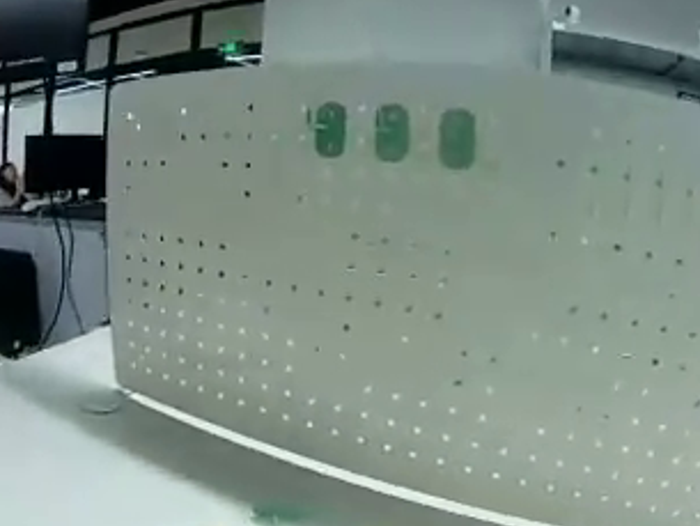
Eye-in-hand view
How far is it from the white perforated mounting plate @ (480, 297) over to the surface at (26, 462) (mm)?

448 millimeters.

From where this photo was taken, how far away is the surface at (627, 432) (mm)?

330 millimeters.

Which one is closer up, the surface at (129, 198) or the white perforated mounting plate @ (480, 297)?

The white perforated mounting plate @ (480, 297).

Taking 900 millimeters as the threshold, is the surface at (17, 70) beyond it from the camera? Write 1 for yes and 0 for no.

0

Find the depth of the surface at (65, 249). Measure in mm.

2255 millimeters.

What is the distance between the camera and the surface at (620, 196) (mm)?

311 millimeters.

Give the depth of the surface at (26, 462) relative to the camera. Measure in mm.

369 millimeters.

